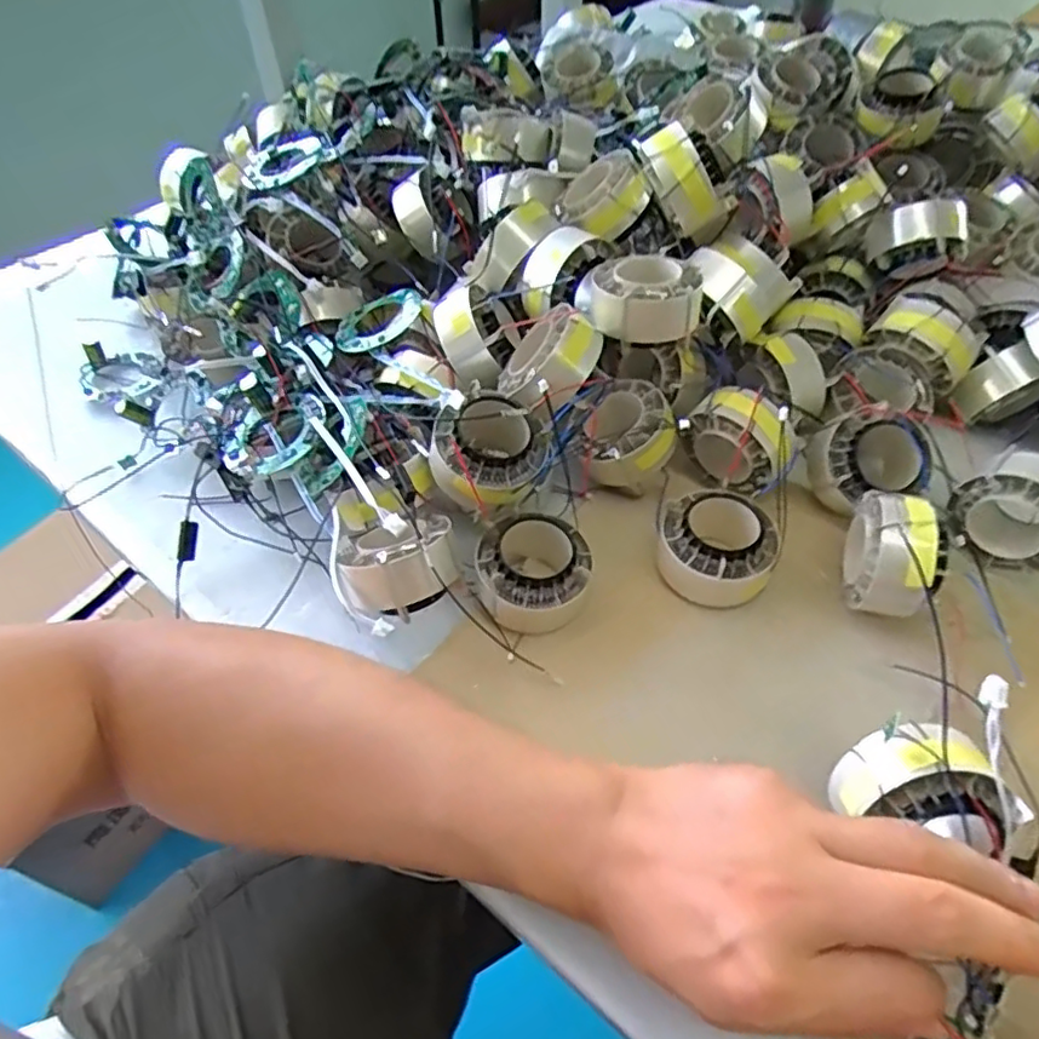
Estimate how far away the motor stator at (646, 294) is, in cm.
43.3
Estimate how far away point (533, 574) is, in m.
0.384
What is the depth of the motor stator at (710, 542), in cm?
41.5
